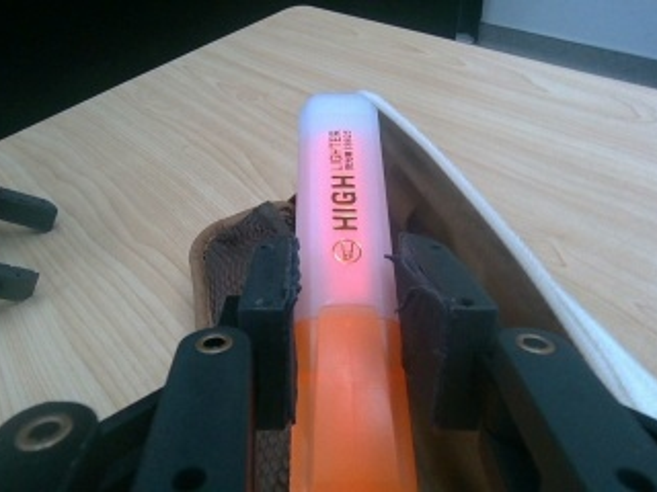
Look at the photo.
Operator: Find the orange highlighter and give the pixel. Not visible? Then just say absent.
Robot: (348, 308)
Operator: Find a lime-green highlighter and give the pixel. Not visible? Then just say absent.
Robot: absent
